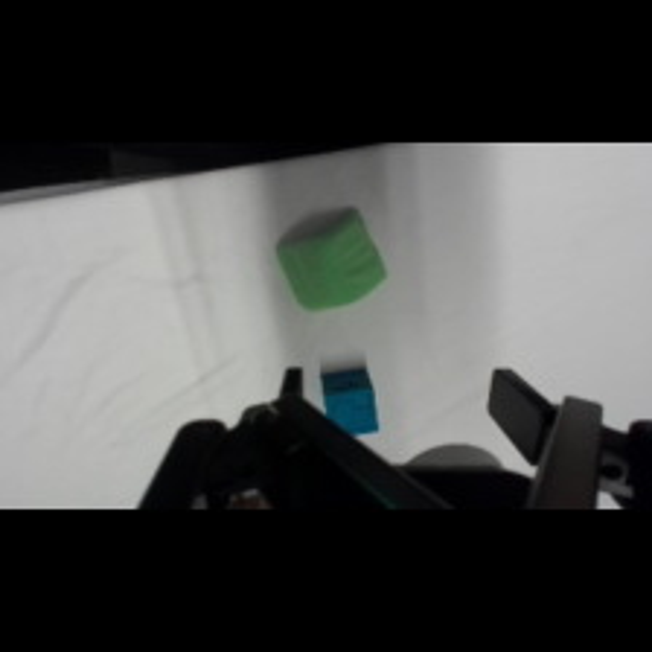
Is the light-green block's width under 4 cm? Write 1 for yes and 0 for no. 0
